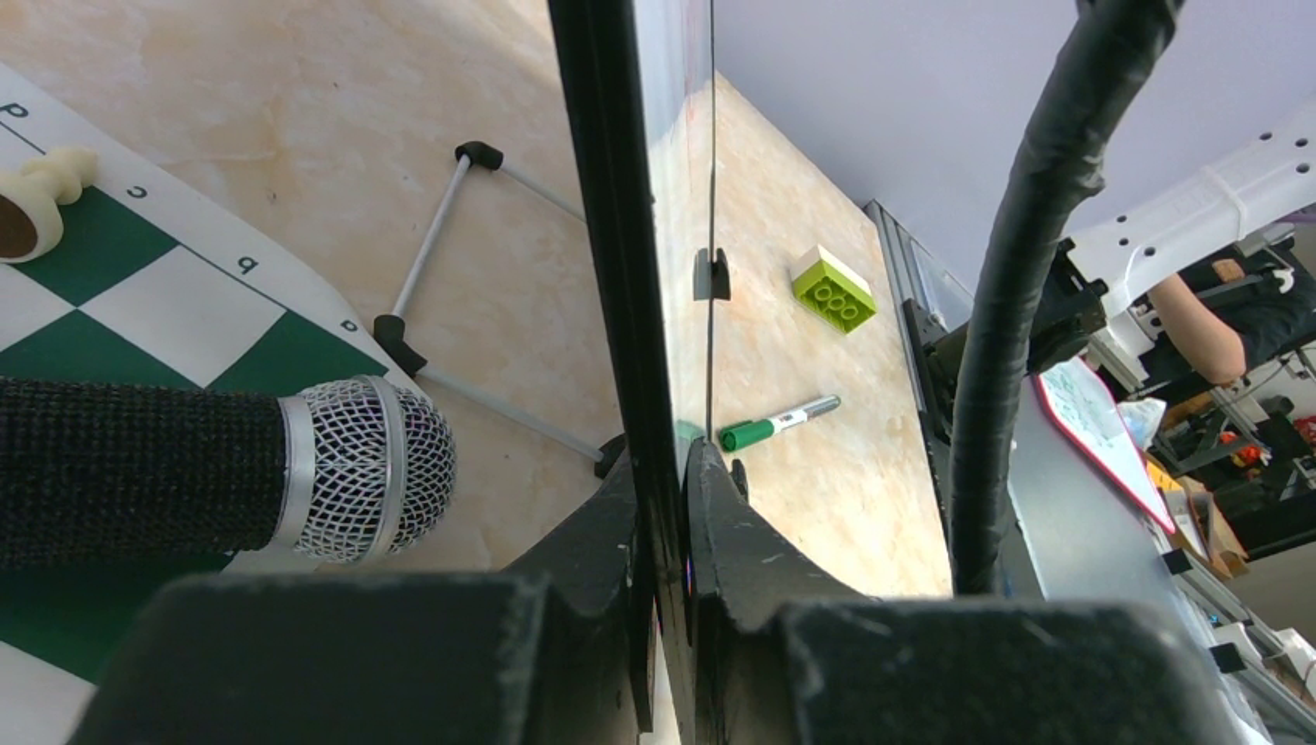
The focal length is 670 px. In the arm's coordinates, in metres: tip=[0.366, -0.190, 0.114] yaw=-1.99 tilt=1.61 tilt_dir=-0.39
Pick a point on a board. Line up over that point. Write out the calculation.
Board: pixel (166, 301)
Where the gripper would land: (470, 616)
Offset right in the picture ≈ -0.116 m
Offset up in the picture ≈ 0.063 m
Picture right, in the arm's axes = (cos(yaw), sin(yaw)) = (cos(-1.99), sin(-1.99)) = (-0.407, -0.913)
Picture up, in the arm's axes = (-sin(yaw), cos(yaw)) = (0.913, -0.407)
Move = offset right × picture right + offset up × picture up = -0.116 × (-0.407, -0.913) + 0.063 × (0.913, -0.407) = (0.105, 0.080) m
Target = tip + move = (0.366, -0.190) + (0.105, 0.080) = (0.471, -0.110) m
Length of the move = √(0.105² + 0.080²) = 0.132 m
Lined up before the move (within 0.02 m)? 0.132 ≥ 0.02, so no
